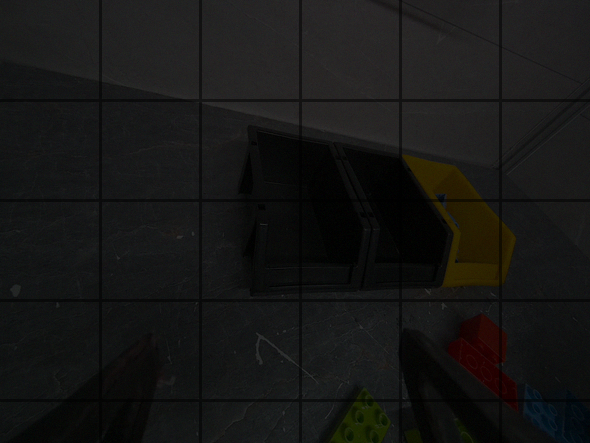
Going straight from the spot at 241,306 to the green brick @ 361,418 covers 13.8 cm.
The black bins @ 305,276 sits 25.1 cm from the camera.
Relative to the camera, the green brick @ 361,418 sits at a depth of 22.3 cm.
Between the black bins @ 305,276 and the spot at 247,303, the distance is 6.5 cm.
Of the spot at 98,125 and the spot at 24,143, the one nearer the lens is the spot at 24,143.
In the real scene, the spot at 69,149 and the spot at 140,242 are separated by 15.5 cm, point to point.
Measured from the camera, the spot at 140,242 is 24.9 cm away.
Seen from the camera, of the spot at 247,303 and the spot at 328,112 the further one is the spot at 328,112.
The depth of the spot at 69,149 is 28.2 cm.
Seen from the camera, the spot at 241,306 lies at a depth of 24.9 cm.
